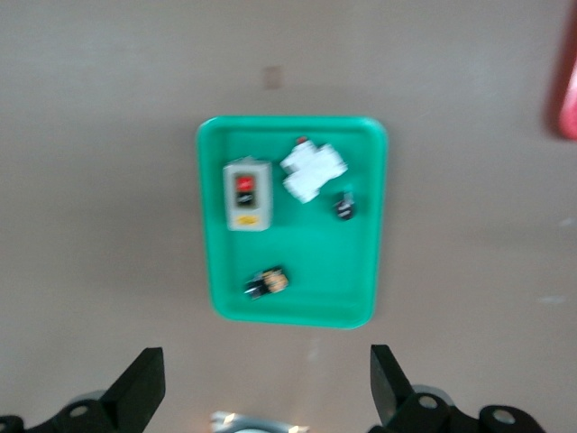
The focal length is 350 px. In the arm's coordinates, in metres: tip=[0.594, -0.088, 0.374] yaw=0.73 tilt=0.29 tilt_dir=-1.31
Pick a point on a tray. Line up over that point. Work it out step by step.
Tray: at (327, 254)
Where the gripper would land: (316, 180)
Error right in the picture ≈ 0.016 m
Error up in the picture ≈ -0.129 m
Picture right, in the arm's axes = (cos(yaw), sin(yaw)) = (cos(0.73), sin(0.73)) = (0.745, 0.667)
Picture up, in the arm's axes = (-sin(yaw), cos(yaw)) = (-0.667, 0.745)
Move = error right × picture right + error up × picture up = 0.016 × (0.745, 0.667) + (-0.129) × (-0.667, 0.745) = (0.098, -0.085) m
New position = tip + move = (0.594, -0.088) + (0.098, -0.085) = (0.692, -0.173) m
Length of the move = √(0.098² + (-0.085)²) = 0.130 m
Lined up before the move (within 0.02 m)? 0.130 ≥ 0.02, so no
